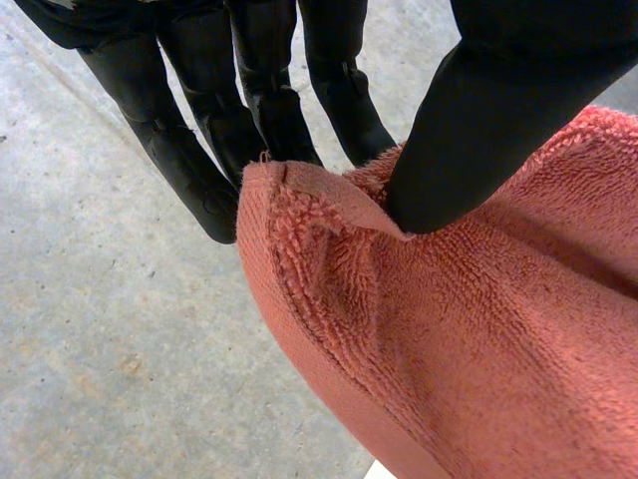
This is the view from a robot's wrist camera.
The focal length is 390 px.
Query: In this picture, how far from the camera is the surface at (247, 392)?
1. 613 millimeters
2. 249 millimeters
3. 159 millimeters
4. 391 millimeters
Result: 1.
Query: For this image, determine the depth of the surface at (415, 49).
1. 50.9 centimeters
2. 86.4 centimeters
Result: 2.
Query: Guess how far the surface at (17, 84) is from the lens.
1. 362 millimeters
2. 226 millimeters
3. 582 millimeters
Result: 3.
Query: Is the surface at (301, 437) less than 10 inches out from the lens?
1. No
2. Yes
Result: 1.
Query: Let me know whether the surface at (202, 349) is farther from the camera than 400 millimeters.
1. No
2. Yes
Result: 2.
